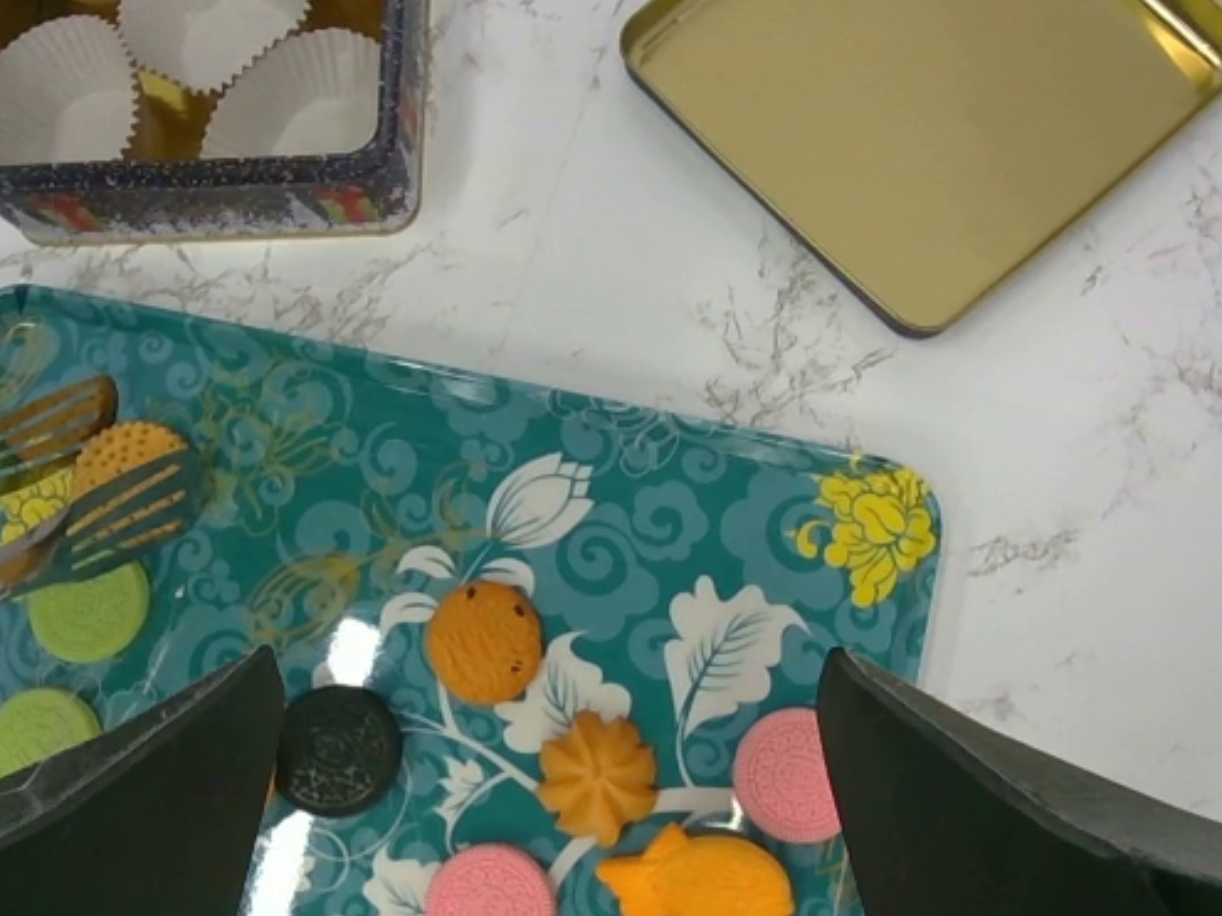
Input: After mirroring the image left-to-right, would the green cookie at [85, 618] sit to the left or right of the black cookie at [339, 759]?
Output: right
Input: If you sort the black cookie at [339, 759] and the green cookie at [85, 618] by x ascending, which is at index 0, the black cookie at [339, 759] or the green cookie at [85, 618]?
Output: the green cookie
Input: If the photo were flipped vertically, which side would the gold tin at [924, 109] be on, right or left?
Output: right
